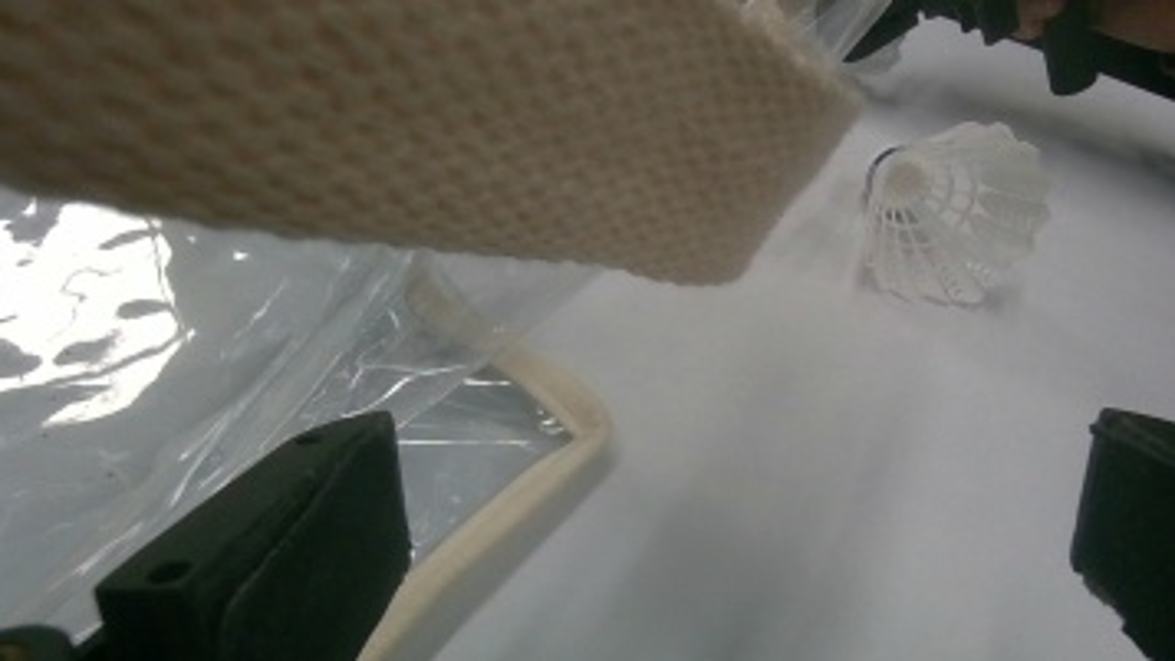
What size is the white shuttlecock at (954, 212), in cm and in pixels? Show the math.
Actual size ~ 7.1 cm
Endpoints: (865, 208), (1046, 217)
Size in the image = sqrt((1046 - 865)**2 + (217 - 208)**2) = 181 px
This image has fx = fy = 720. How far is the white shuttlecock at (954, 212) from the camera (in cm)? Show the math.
Depth = focal length * actual size / size in the image = 720 * 7.1 / 181 = 28.2 cm
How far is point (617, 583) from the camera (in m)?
0.16
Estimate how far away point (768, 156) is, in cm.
6.7
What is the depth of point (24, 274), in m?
0.18
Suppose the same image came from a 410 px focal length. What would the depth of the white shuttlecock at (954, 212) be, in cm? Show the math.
Depth = focal length * actual size / size in the image = 410 * 7.1 / 181 = 16.1 cm
